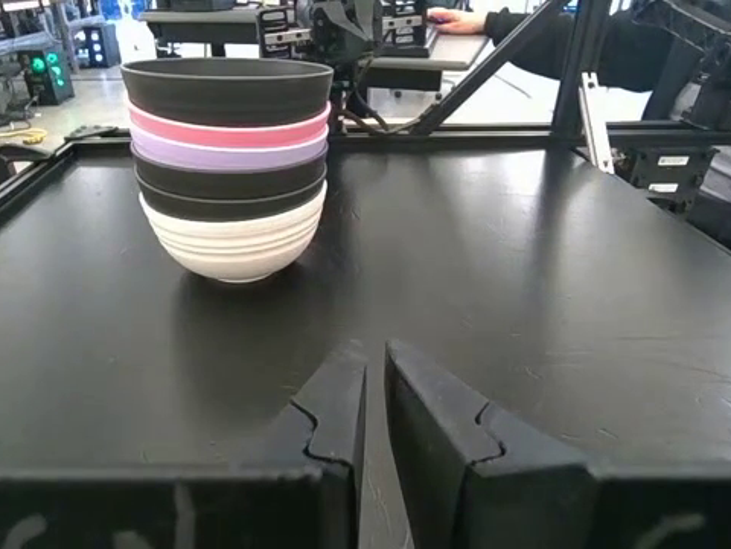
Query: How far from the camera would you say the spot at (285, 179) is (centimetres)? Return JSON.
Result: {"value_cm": 33.6}
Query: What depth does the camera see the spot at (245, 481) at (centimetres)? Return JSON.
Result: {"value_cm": 3.4}
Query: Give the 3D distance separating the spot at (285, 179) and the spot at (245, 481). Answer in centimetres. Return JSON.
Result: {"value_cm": 31.6}
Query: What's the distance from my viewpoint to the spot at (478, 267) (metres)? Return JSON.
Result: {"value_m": 0.439}
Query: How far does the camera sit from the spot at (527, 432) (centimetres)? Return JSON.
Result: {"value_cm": 6.7}
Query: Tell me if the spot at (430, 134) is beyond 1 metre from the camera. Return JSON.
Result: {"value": false}
